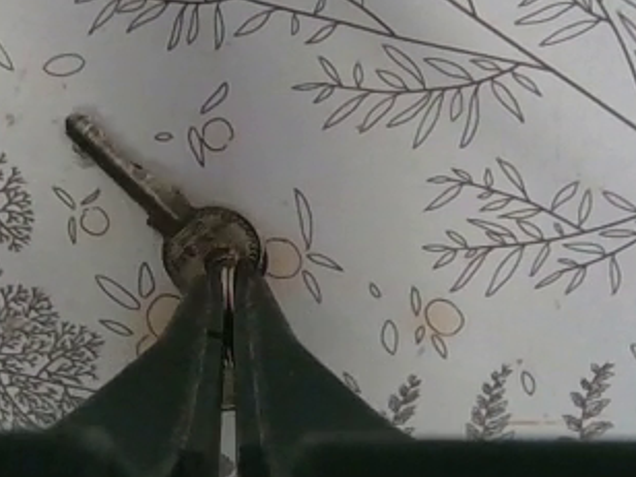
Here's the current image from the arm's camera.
point (606, 1) camera depth: 146 mm
point (285, 292) distance from lens: 157 mm
point (110, 250) camera depth: 152 mm
depth reading for point (234, 259): 150 mm
point (21, 75) range from camera: 141 mm
